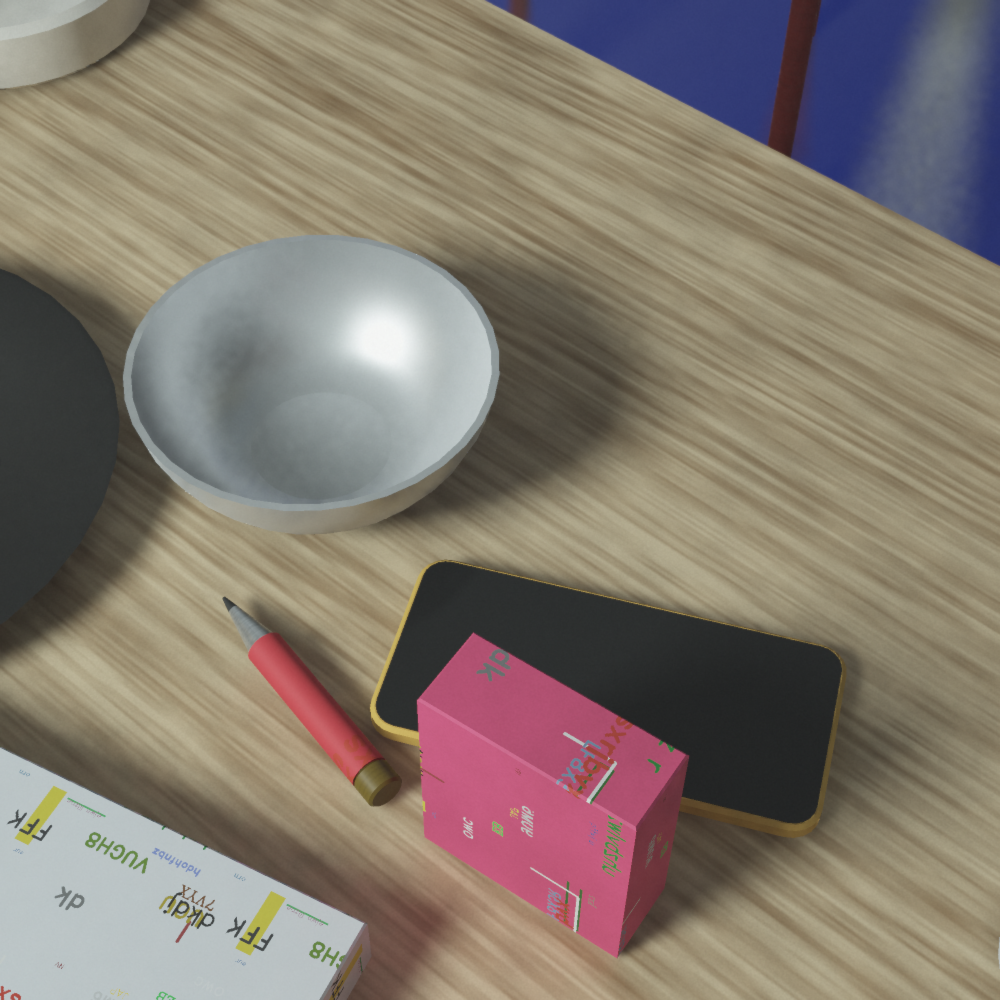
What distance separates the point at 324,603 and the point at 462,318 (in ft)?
0.41

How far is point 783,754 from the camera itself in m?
0.60

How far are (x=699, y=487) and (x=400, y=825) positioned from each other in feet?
0.61

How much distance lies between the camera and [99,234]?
2.521 feet

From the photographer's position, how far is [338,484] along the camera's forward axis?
26.60 inches

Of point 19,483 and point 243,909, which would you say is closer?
point 243,909

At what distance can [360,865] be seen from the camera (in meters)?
0.58

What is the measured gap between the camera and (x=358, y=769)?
1.926 feet

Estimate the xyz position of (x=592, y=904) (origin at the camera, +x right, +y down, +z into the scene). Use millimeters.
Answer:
(29, 127, 541)

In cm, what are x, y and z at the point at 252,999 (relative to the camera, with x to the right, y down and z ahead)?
(-7.5, 15.1, 52.2)

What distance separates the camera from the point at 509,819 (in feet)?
1.75

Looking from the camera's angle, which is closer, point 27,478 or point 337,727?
point 337,727

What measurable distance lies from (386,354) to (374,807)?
0.20 metres

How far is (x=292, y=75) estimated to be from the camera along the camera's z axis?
2.754ft

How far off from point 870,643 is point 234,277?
0.29 meters

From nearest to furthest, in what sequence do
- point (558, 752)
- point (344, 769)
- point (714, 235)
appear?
point (558, 752) < point (344, 769) < point (714, 235)

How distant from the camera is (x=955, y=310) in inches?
29.29
